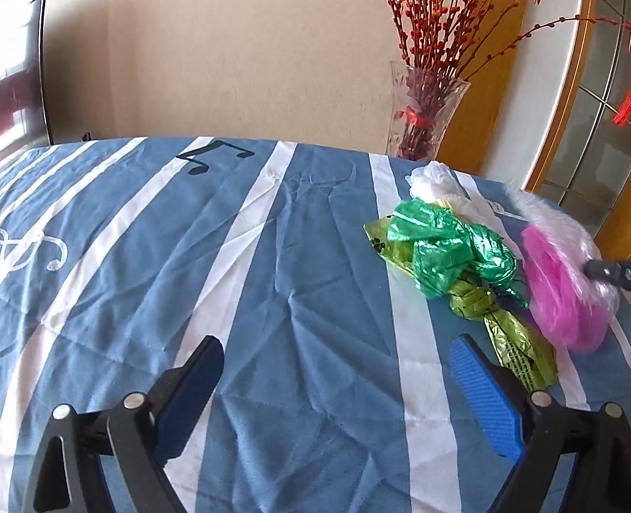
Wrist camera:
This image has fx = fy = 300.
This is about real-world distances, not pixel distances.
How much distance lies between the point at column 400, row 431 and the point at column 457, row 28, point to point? ~48.5 cm
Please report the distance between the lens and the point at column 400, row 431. It's 13.1 cm away.
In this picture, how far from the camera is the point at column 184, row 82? That's 67.8 cm.
